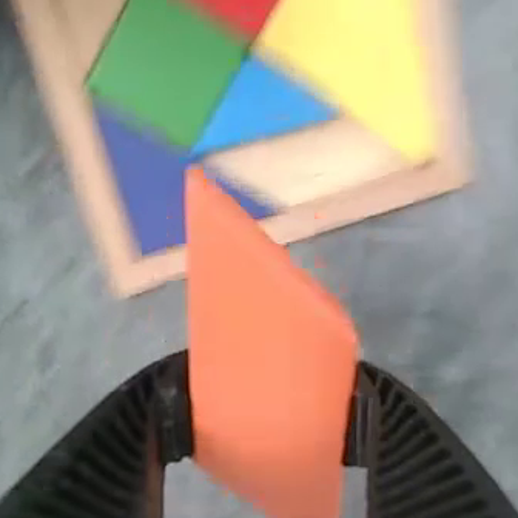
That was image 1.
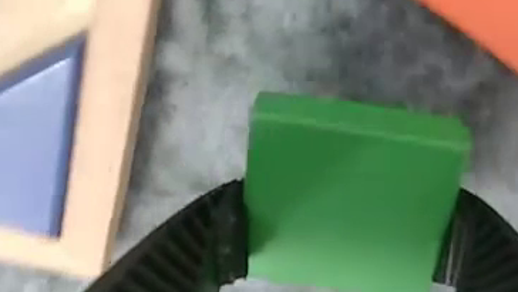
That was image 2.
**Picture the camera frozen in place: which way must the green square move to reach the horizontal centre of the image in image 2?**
Left.

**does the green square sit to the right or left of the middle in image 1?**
Left.

